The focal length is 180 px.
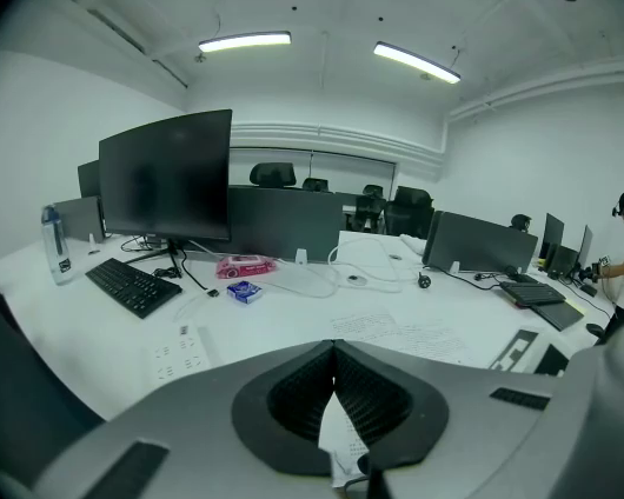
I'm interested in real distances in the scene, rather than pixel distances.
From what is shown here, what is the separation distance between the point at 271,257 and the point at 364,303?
362 millimetres

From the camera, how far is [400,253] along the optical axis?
0.855 meters

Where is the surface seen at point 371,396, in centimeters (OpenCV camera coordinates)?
(2.5, 6.6, 6.3)

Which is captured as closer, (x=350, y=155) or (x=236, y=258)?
(x=236, y=258)

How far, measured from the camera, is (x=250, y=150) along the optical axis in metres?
3.090

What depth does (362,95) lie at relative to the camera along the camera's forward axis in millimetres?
2449

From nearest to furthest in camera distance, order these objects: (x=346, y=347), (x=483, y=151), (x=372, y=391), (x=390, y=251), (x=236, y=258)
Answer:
(x=372, y=391) < (x=346, y=347) < (x=236, y=258) < (x=390, y=251) < (x=483, y=151)

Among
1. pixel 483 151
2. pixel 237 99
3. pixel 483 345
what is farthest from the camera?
pixel 237 99

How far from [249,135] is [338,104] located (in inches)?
64.23

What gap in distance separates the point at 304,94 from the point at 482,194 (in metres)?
3.270

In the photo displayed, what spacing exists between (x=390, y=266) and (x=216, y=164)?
0.680 meters

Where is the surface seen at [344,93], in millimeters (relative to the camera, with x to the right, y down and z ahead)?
(487, -2686, 2454)

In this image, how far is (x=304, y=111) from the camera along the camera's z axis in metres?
2.608

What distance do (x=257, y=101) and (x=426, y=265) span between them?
3.561 m

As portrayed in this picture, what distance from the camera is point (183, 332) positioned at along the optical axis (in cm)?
26.4

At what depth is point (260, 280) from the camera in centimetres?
48.4

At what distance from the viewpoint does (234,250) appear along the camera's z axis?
618 mm

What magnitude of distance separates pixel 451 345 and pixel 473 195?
302.0cm

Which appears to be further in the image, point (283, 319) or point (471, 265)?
point (471, 265)

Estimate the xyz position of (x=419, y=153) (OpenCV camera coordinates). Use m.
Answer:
(1.933, -1.791, 2.689)

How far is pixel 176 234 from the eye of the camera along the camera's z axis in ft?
1.592

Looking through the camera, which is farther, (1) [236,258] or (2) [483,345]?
(1) [236,258]

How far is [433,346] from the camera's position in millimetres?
253
